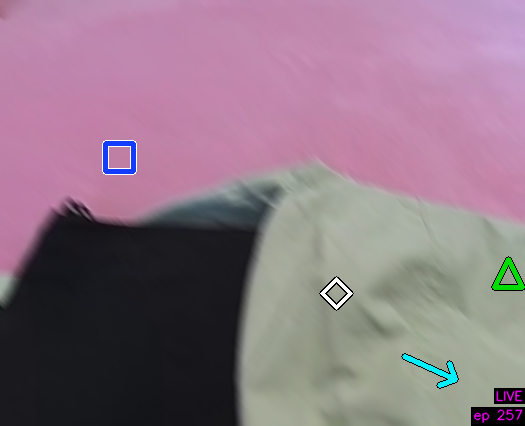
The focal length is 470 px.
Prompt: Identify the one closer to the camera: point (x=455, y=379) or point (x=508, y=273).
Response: point (x=455, y=379)

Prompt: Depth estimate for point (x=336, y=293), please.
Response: 19 cm

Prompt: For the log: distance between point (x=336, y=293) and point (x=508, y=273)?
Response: 10 cm

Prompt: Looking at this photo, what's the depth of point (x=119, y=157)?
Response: 35 cm

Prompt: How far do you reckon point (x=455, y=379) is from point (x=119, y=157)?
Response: 28 cm

